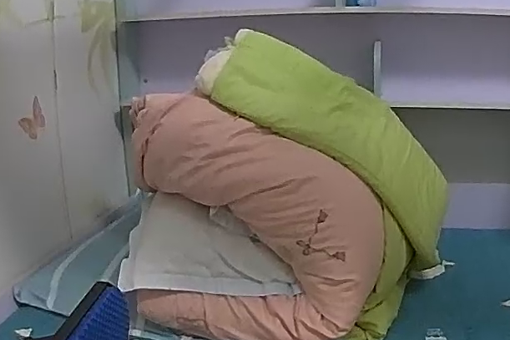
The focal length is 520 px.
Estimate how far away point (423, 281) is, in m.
1.201
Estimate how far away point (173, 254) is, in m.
0.943
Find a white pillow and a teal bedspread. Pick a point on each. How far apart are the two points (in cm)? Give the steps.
White pillow: at (192, 258), depth ≈ 94.4 cm
Teal bedspread: at (501, 291), depth ≈ 112.0 cm
Offset across the image ≈ 66.3 cm
Depth offset = 112.0 - 94.4 = 17.6 cm
Total distance = √(offset across the image² + depth offset²) = √(66.3² + 17.6²) = 68.6 cm
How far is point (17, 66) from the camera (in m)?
0.985
